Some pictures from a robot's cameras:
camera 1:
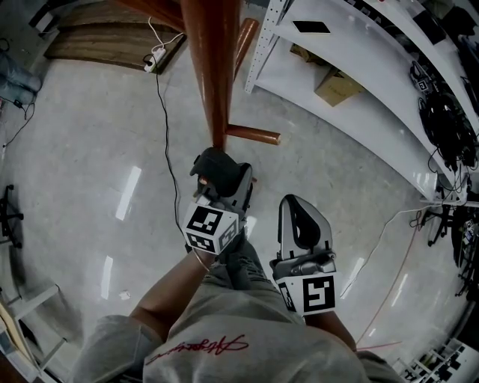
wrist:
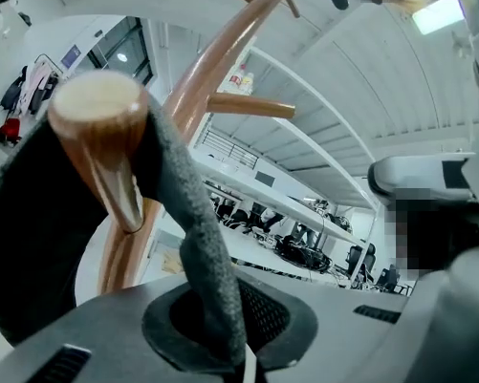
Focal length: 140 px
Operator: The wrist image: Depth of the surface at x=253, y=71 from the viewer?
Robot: 92.8 cm.
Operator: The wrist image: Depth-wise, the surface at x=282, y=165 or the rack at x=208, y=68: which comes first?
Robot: The rack at x=208, y=68.
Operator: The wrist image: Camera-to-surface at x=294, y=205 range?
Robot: 83.9 cm.
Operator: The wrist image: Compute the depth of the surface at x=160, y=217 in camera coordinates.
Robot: 60.2 cm.
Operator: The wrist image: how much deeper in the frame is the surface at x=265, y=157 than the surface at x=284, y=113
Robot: 127.5 cm.
